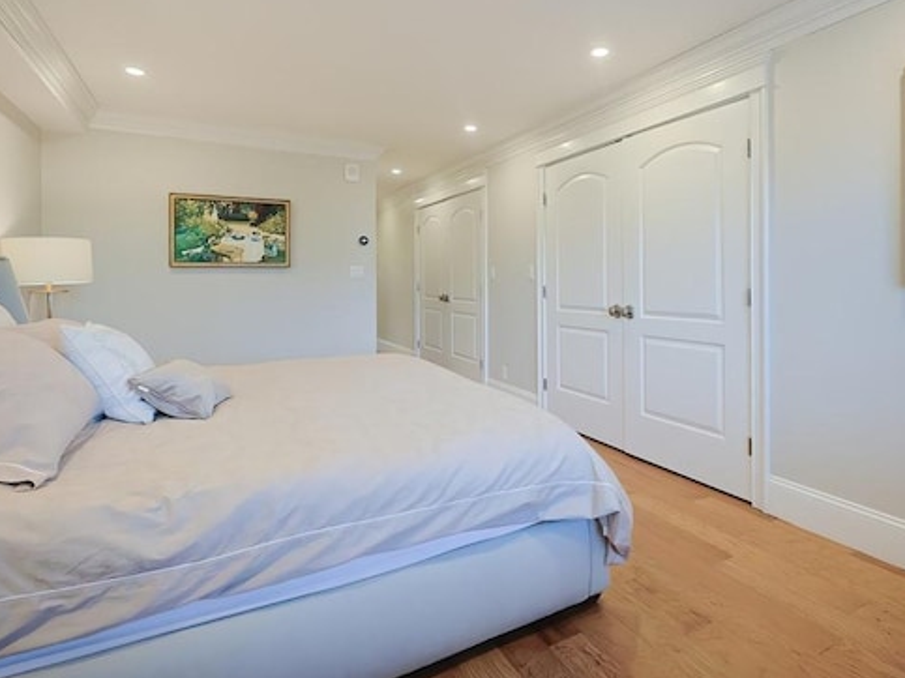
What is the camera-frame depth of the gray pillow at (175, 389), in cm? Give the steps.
Edges: (131, 388), (229, 388)
Real size across the view ≈ 31.6 cm
Size in pixels = 229 - 131 = 98 px
Focal length ≈ 520 px
Depth = focal length × real size / size in pixels = 520 × 31.6 / 98 = 167.7 cm
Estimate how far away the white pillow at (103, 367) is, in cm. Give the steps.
Edges: (85, 322), (150, 423)
Real size across the view ≈ 37.5 cm
Size in pixels = √((150 - 85)² + (423 - 322)²) = 120 px
Depth = focal length × real size / size in pixels = 520 × 37.5 / 120 = 162.5 cm
